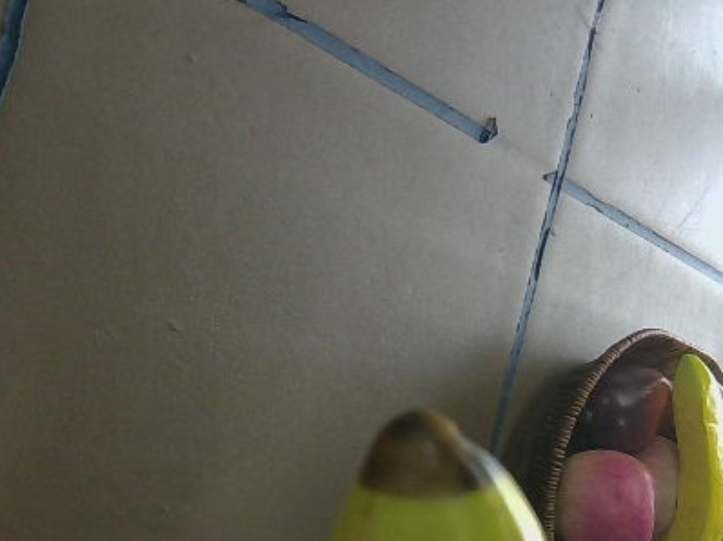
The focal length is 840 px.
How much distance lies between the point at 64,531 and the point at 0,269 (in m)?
0.123

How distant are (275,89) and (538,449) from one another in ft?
1.109

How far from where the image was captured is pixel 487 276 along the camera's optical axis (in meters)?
0.575

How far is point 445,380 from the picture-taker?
0.557 m

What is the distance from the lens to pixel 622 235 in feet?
2.281

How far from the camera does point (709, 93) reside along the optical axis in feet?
2.543

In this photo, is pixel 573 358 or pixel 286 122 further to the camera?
pixel 573 358

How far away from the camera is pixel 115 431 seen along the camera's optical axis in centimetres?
39.0

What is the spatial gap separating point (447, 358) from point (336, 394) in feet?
0.328

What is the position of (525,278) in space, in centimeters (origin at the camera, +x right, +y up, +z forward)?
(11.8, -0.6, 60.7)

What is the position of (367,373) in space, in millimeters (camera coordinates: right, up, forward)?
(4, -62, 504)

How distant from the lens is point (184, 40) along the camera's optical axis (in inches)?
15.52

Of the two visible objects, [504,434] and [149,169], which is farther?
[504,434]

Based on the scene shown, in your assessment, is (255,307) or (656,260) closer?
(255,307)

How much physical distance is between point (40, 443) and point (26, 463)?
0.40 inches

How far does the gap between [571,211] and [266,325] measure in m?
0.293

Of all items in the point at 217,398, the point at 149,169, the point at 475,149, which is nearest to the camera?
the point at 149,169

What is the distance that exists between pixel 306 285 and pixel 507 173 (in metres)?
0.188

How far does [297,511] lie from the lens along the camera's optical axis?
0.475 m

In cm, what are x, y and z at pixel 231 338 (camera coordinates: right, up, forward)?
(-6.6, -3.5, 43.1)

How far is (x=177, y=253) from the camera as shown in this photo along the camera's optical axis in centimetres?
40.3

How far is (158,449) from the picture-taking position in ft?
1.336

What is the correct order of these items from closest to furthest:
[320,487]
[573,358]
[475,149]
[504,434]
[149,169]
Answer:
[149,169]
[320,487]
[475,149]
[504,434]
[573,358]
